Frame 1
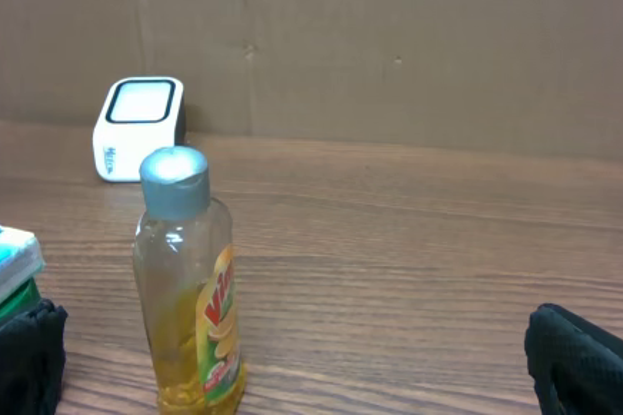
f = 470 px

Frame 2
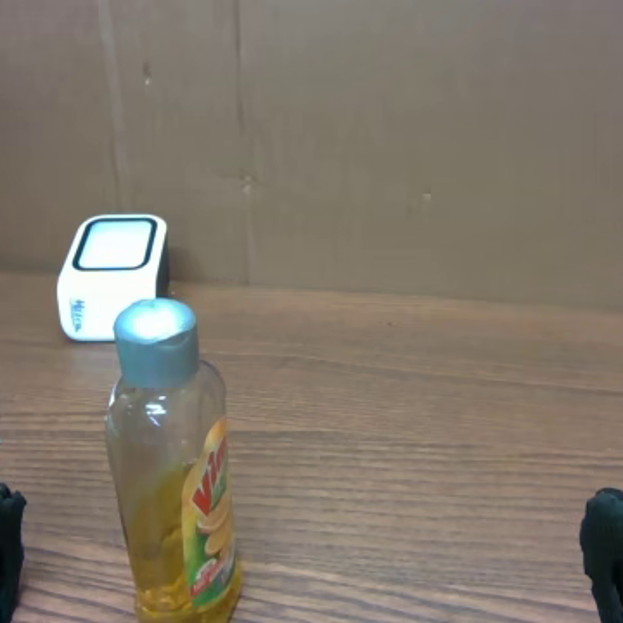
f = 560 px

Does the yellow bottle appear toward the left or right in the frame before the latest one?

left

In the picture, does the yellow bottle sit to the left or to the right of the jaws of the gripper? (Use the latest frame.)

left

